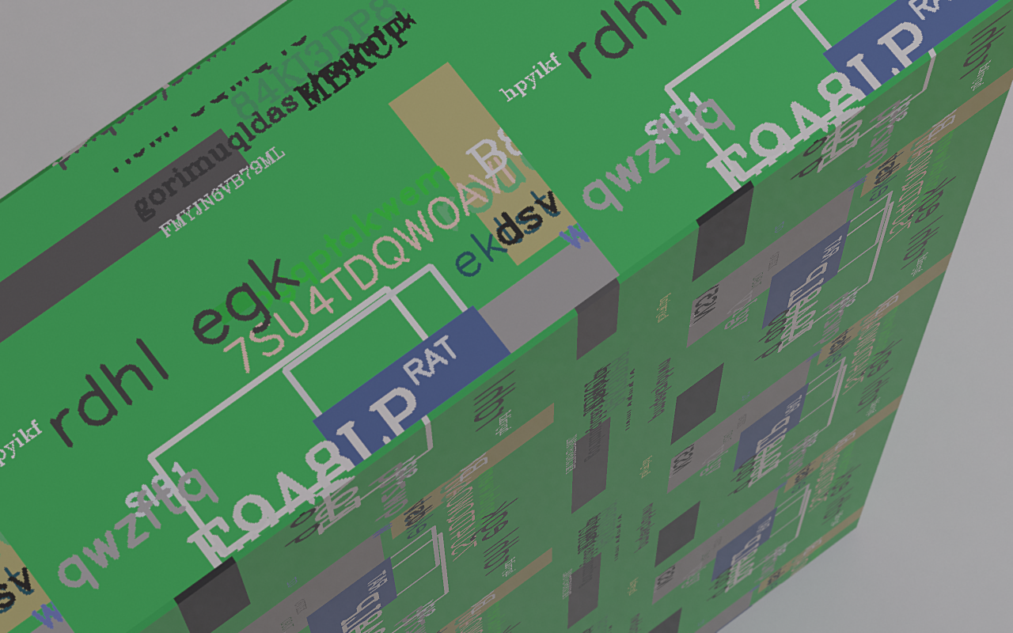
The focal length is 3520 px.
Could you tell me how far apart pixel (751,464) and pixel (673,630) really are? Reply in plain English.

Roughly 9.9 centimeters in a straight line.

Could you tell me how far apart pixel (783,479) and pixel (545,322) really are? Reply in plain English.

Roughly 20.2 centimeters in a straight line.

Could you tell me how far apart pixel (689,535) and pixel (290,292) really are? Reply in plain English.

Roughly 19.2 centimeters in a straight line.

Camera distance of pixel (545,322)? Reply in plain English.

About 44.6 centimeters from the camera.

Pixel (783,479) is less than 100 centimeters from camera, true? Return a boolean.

True

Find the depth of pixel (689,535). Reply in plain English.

Close to 62.5 centimeters.

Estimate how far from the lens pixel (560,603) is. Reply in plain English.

It's about 59.9 centimeters away.

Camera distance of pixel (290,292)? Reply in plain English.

I'd estimate 44.8 centimeters.

